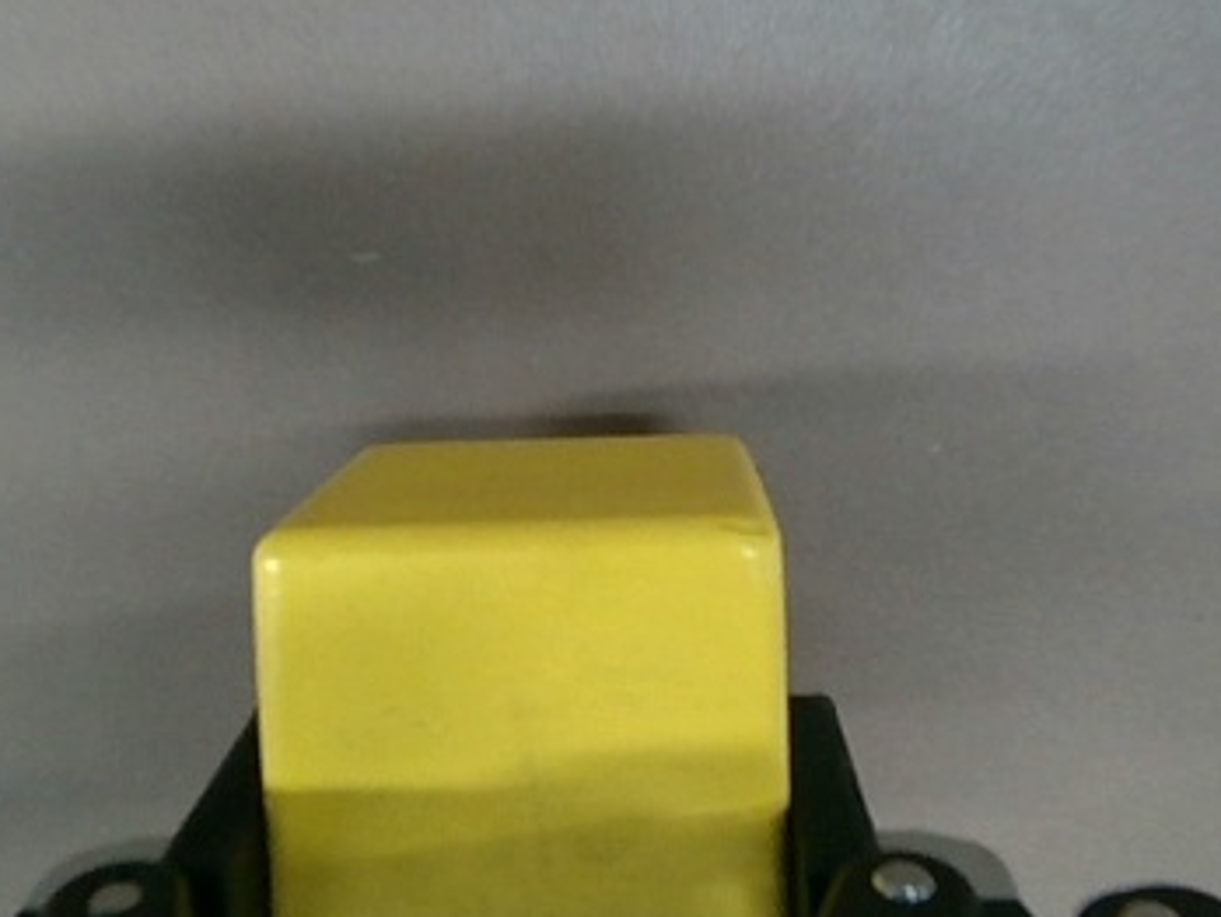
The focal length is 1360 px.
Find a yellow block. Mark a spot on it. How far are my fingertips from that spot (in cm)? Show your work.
Where the fingertips would meet: at (545, 761), depth ≈ 16.4 cm
Yellow block: at (512, 638), depth ≈ 12.8 cm
Forward = object depth - fingertip depth = 12.8 - 16.4 = -3.6 cm
Right of the fingertips ≈ -0.1 cm
Down from the fingertips ≈ -2.5 cm
Distance = √(forward² + right² + down²) = √((-3.6)² + (-0.1)² + (-2.5)²) = 4.4 cm
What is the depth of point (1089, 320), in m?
0.184
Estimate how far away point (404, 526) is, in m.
0.131
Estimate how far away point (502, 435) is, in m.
0.187
